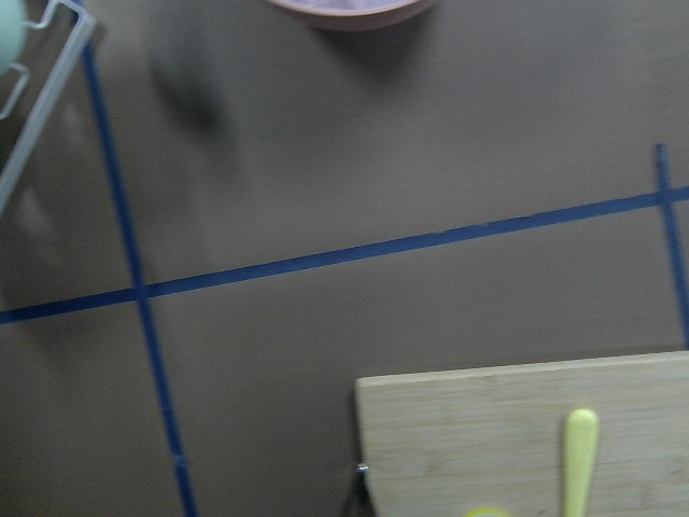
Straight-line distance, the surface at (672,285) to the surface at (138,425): 420 mm.
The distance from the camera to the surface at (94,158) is 384 mm.
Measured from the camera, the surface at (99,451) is 397 mm away.
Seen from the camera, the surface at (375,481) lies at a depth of 371 mm.
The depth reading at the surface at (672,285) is 369 mm.
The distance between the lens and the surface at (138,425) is 394 mm.
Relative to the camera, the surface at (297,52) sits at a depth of 372 mm.
